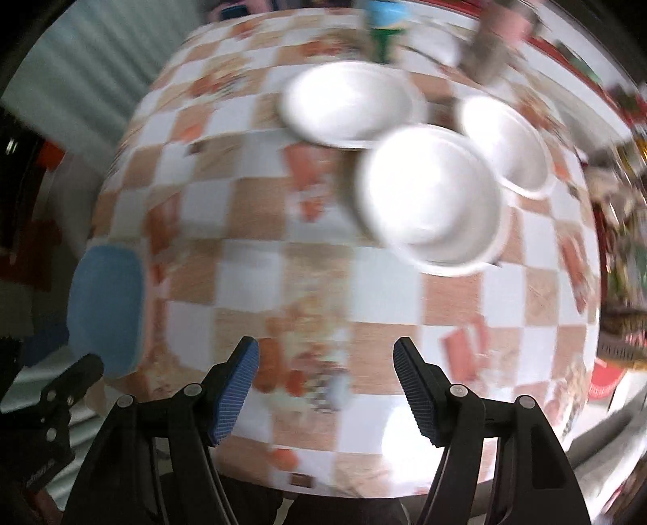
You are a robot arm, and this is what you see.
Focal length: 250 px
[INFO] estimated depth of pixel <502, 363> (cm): 19.6
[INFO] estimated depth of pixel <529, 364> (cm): 19.3
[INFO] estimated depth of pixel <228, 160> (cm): 23.6
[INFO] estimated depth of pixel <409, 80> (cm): 23.9
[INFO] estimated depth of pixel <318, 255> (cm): 21.9
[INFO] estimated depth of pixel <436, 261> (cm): 19.4
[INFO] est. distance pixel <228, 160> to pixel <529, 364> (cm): 40.1
